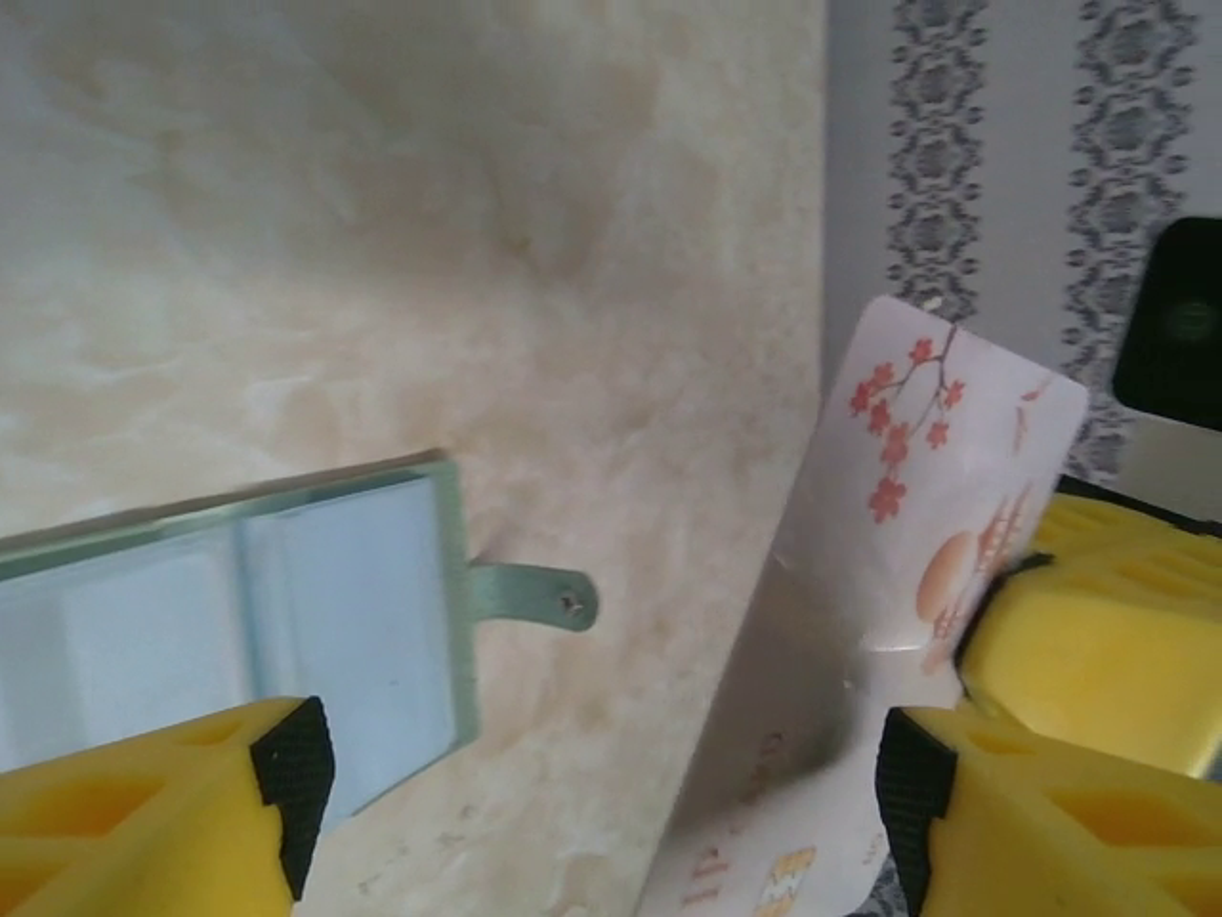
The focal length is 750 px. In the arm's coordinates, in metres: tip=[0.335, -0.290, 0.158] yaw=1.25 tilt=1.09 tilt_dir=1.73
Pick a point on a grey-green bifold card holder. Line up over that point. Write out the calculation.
Grey-green bifold card holder: pixel (333, 587)
Spot straight below the gripper: (74, 607)
Error right in the picture ≈ 0.068 m
Error up in the picture ≈ -0.007 m (measured parallel to the ground, though from here the point appears above the landing spot)
Picture right, in the arm's axes = (cos(yaw), sin(yaw)) = (cos(1.25), sin(1.25)) = (0.315, 0.949)
Picture up, in the arm's axes = (-sin(yaw), cos(yaw)) = (-0.949, 0.315)
Move = error right × picture right + error up × picture up = 0.068 × (0.315, 0.949) + (-0.007) × (-0.949, 0.315) = (0.028, 0.062) m
Goal = tip + move = (0.335, -0.290) + (0.028, 0.062) = (0.363, -0.228) m
Length of the move = √(0.028² + 0.062²) = 0.068 m
Lined up to begin with (within 0.02 m)? 0.068 ≥ 0.02, so no
